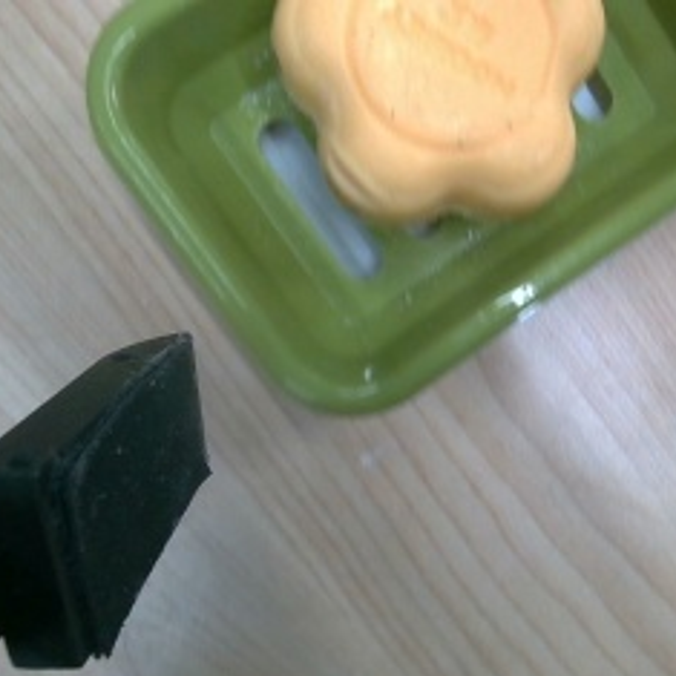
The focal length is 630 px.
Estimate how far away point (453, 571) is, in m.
0.17
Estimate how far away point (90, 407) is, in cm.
7.0
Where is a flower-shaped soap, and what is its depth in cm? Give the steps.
Pixel: (432, 81)
Opposite edges: (306, 110), (568, 110)
Apparent size = 568 - 306 = 262 px
Actual size ≈ 4.7 cm
Depth = focal length × actual size / apparent size = 630 × 4.7 / 262 = 11.3 cm
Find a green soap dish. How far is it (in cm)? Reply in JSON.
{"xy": [352, 338], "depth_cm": 13.8}
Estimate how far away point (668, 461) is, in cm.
16.9
